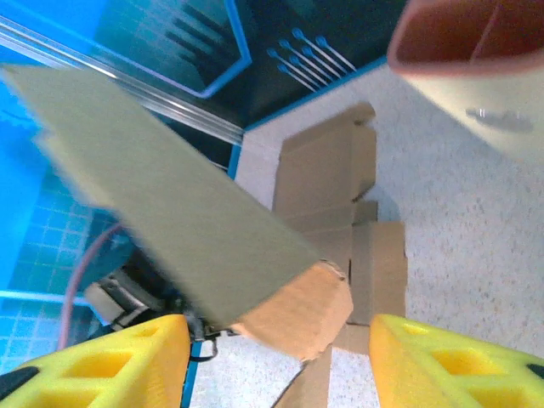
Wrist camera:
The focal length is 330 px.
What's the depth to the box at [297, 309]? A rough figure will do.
About 5 inches.
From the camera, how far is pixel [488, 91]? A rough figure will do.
Around 9 inches.
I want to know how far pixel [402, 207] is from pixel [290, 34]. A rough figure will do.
Straight line: 14 inches.
